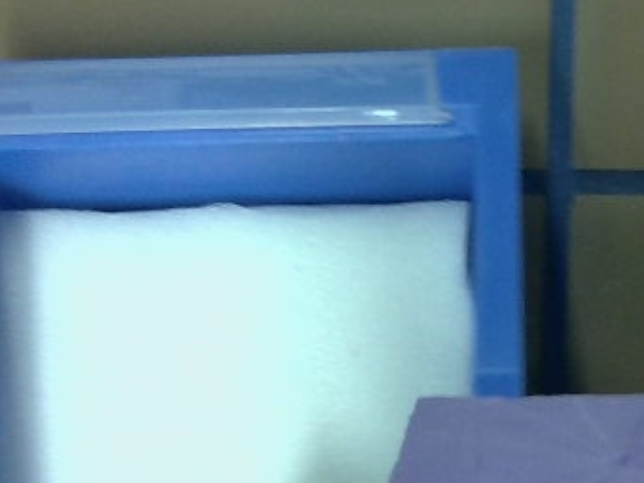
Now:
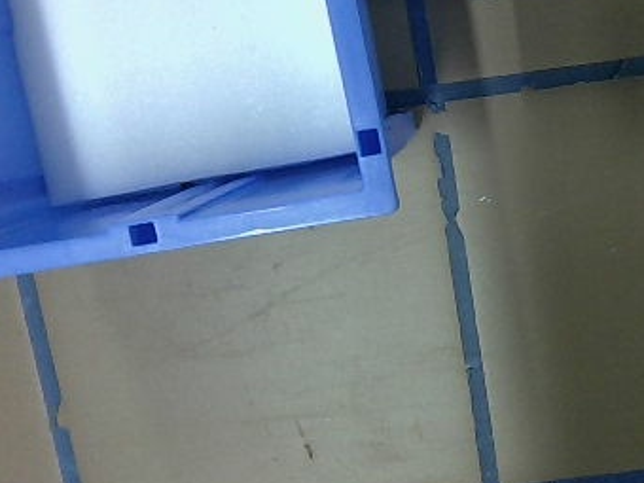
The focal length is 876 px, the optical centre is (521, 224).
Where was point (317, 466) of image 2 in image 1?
out of view
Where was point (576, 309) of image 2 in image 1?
out of view
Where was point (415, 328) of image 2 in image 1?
out of view
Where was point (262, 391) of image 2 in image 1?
out of view
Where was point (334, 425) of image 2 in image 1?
out of view
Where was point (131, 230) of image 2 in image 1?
out of view
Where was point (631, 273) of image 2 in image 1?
out of view
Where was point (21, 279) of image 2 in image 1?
out of view
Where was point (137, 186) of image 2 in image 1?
out of view
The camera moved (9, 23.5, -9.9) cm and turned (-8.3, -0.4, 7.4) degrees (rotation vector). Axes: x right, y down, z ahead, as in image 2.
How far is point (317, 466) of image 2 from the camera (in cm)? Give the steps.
Same point in image 1: out of view, so can't triangulate
Depth by eye ≈ 51.9 cm
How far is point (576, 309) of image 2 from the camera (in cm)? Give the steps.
Same point in image 1: out of view, so can't triangulate
Depth by eye ≈ 50.5 cm
